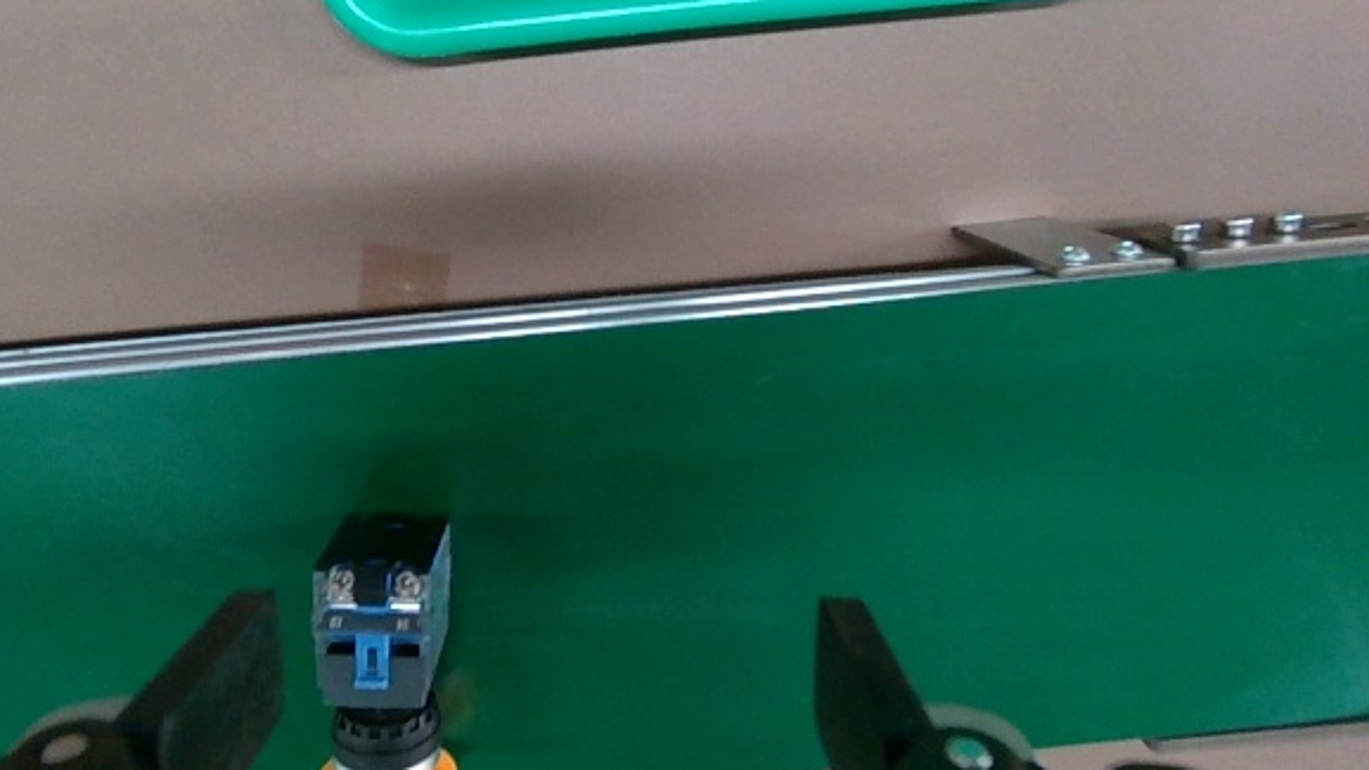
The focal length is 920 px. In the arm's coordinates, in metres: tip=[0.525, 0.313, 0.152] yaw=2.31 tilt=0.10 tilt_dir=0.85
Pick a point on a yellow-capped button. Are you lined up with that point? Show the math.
Yellow-capped button: pixel (382, 674)
Spot straight below the gripper: (570, 439)
Error right in the image ≈ -0.046 m
Error up in the image ≈ -0.046 m
Image right, in the arm's axes = (cos(yaw), sin(yaw)) = (cos(2.31), sin(2.31)) = (-0.674, 0.739)
Image up, in the arm's axes = (-sin(yaw), cos(yaw)) = (-0.739, -0.674)
Move = error right × image right + error up × image up = -0.046 × (-0.674, 0.739) + (-0.046) × (-0.739, -0.674) = (0.065, -0.003) m
Goal = tip + move = (0.525, 0.313) + (0.065, -0.003) = (0.590, 0.310) m
Length of the move = √(0.065² + (-0.003)²) = 0.065 m
Lined up (within 0.02 m)? 0.065 ≥ 0.02, so no
